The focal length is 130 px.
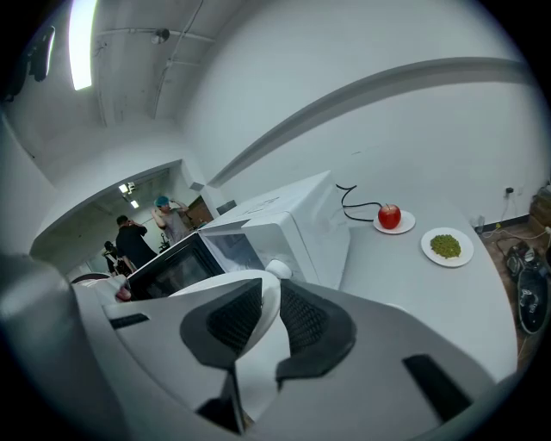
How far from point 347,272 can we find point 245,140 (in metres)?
1.559

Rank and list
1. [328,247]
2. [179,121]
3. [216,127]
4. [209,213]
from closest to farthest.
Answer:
1. [328,247]
2. [216,127]
3. [179,121]
4. [209,213]

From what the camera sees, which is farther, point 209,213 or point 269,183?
point 209,213

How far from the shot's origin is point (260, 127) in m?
1.176

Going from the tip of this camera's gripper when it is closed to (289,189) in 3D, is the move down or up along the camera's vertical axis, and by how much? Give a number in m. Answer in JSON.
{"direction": "up", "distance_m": 0.121}

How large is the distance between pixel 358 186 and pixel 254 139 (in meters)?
1.166

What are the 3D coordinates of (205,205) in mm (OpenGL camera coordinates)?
(-1669, 278, -2970)

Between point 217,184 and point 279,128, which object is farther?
point 217,184

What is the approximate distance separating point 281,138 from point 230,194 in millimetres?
1379

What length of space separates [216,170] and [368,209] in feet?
6.807

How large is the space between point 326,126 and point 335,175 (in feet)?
1.501

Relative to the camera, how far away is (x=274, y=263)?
0.618ft

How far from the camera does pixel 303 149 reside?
1201mm

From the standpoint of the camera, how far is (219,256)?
488 mm

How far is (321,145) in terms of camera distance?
1083 millimetres

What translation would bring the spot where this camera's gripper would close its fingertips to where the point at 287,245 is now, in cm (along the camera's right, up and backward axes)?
(2.4, 1.6, -5.4)

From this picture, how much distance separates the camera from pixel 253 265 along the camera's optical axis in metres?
0.456

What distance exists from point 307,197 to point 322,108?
120.0cm

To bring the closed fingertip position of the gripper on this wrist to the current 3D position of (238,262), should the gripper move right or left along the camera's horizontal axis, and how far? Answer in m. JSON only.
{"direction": "left", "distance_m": 0.145}

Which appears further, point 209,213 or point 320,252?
point 209,213

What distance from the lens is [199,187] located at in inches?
92.80

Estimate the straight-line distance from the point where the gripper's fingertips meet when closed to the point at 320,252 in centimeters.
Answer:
13.8

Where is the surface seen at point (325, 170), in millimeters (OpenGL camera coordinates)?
(500, 456, -1184)

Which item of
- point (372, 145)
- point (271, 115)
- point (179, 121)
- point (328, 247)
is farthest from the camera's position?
point (179, 121)

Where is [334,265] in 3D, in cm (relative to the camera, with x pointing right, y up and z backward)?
(13.1, -10.5, -25.6)

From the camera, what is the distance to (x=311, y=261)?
187mm

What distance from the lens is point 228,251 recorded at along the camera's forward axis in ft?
1.733
